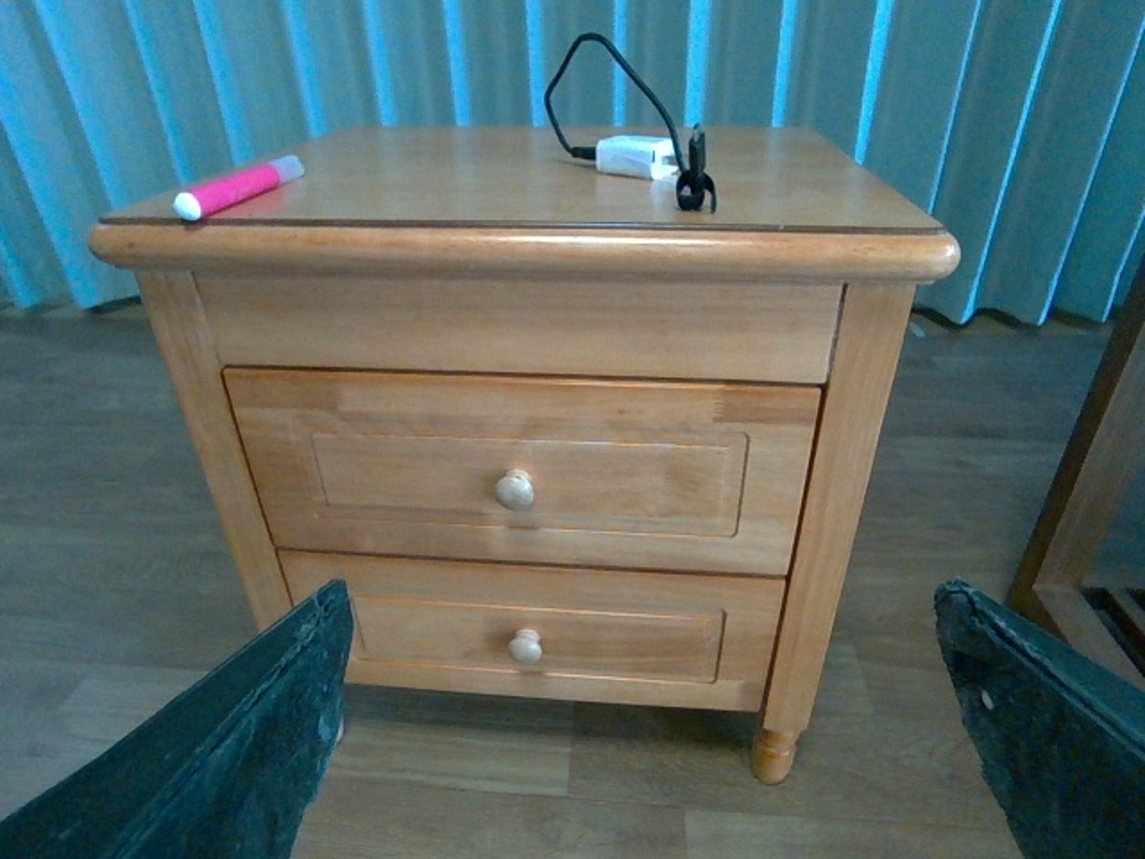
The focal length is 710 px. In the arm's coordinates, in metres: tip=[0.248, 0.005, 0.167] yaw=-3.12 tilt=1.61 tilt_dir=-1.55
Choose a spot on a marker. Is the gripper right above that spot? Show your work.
Marker: pixel (237, 185)
Where the gripper would land: below the picture
Gap right in the picture ≈ -0.214 m
Gap up in the picture ≈ 0.373 m
Picture right, in the arm's axes = (cos(yaw), sin(yaw)) = (cos(-3.12), sin(-3.12)) = (-1.000, -0.022)
Picture up, in the arm's axes = (-sin(yaw), cos(yaw)) = (0.022, -1.000)
Move = gap right · picture right + gap up · picture up = -0.214 · (-1.000, -0.022) + 0.373 · (0.022, -1.000) = (0.222, -0.368) m
Target = tip + move = (0.248, 0.005) + (0.222, -0.368) = (0.470, -0.363) m
Distance to move = √(0.222² + (-0.368)²) = 0.430 m
Lined up (within 0.02 m)? 0.430 ≥ 0.02, so no
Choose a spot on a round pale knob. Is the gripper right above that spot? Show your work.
Round pale knob: pixel (514, 491)
Where the gripper would land: below the picture
Gap right in the picture ≈ -0.052 m
Gap up in the picture ≈ 0.303 m
Picture right, in the arm's axes = (cos(yaw), sin(yaw)) = (cos(-3.12), sin(-3.12)) = (-1.000, -0.022)
Picture up, in the arm's axes = (-sin(yaw), cos(yaw)) = (0.022, -1.000)
Move = gap right · picture right + gap up · picture up = -0.052 · (-1.000, -0.022) + 0.303 · (0.022, -1.000) = (0.059, -0.302) m
Target = tip + move = (0.248, 0.005) + (0.059, -0.302) = (0.307, -0.297) m
Distance to move = √(0.059² + (-0.302)²) = 0.308 m
Lined up (within 0.02 m)? 0.308 ≥ 0.02, so no
